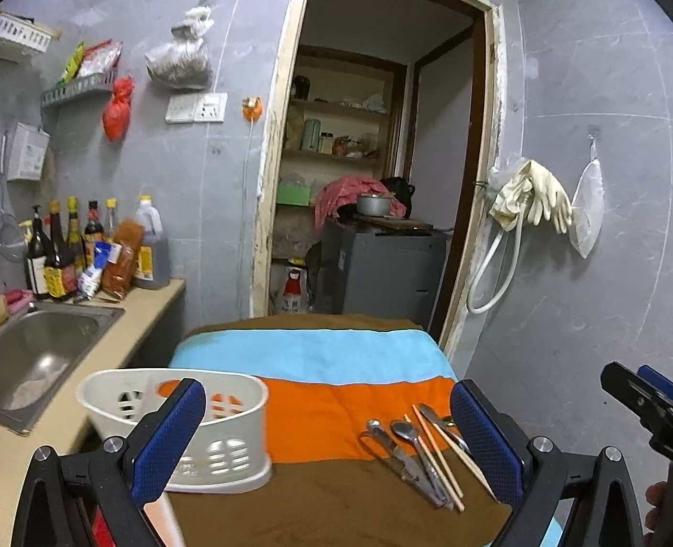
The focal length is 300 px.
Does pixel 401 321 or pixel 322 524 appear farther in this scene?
pixel 401 321

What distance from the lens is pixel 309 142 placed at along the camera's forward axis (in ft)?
6.485

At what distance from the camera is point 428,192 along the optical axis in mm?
1670

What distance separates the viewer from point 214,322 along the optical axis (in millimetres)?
864

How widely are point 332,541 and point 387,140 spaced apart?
226.4 centimetres

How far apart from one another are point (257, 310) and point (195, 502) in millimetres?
696

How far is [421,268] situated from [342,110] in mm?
1381

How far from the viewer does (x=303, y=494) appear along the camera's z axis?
0.256 m

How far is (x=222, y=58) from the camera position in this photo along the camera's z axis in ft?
2.062

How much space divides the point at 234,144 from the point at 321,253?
42.55 inches

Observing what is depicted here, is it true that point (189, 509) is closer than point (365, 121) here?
Yes

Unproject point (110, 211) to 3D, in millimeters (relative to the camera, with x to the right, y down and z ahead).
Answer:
(-658, -198, 670)

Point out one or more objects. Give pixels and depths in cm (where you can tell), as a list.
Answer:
- white perforated caddy (218,438): 20.9 cm
- steel sink (30,353)
- doorway (375,180)

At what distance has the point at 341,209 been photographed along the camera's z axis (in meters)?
1.856

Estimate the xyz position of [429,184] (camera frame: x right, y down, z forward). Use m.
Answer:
(0.553, -0.539, 1.654)

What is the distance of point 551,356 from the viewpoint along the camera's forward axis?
69.6cm

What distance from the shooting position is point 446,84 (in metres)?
1.402

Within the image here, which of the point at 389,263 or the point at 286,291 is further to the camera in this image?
the point at 286,291
